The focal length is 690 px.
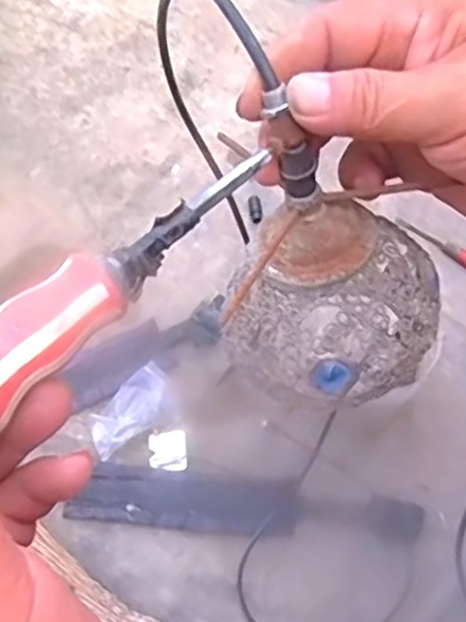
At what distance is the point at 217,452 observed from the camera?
2.462ft

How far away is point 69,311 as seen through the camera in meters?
0.212

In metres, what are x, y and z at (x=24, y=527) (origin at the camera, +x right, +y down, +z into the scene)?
(-0.070, 0.073, 0.226)

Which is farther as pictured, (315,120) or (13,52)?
(13,52)

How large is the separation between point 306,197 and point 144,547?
0.528 metres

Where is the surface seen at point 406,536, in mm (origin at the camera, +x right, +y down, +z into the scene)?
(179, 235, 691)

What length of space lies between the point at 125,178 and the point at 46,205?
0.107 m

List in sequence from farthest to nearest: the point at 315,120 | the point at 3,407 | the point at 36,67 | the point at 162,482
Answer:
the point at 36,67, the point at 162,482, the point at 315,120, the point at 3,407

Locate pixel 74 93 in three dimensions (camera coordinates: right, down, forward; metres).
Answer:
(-0.210, -0.283, 0.960)

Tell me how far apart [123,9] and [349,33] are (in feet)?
2.745

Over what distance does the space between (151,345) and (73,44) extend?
474mm

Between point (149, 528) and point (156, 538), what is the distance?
12mm

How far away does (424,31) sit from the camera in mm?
262

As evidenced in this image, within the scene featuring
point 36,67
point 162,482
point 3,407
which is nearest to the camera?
point 3,407

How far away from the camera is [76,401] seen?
0.764 m

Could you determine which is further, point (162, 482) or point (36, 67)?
point (36, 67)

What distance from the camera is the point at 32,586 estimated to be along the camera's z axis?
0.166 metres

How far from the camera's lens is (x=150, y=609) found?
0.682 meters

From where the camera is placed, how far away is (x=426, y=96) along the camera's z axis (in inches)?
9.68

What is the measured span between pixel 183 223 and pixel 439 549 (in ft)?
1.907

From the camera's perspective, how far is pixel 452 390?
786 millimetres

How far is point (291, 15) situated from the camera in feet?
3.393
